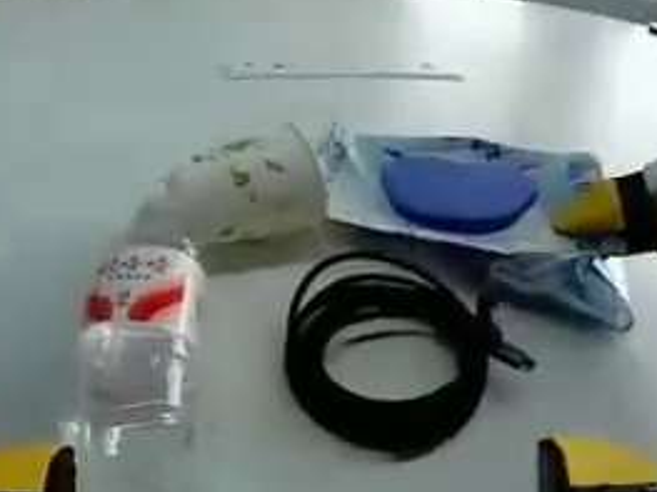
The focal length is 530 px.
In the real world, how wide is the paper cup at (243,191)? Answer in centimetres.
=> Maybe 5.9 centimetres.
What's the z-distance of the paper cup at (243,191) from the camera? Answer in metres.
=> Looks like 0.294 metres.
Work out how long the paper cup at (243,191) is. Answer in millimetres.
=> Somewhere around 85 millimetres.
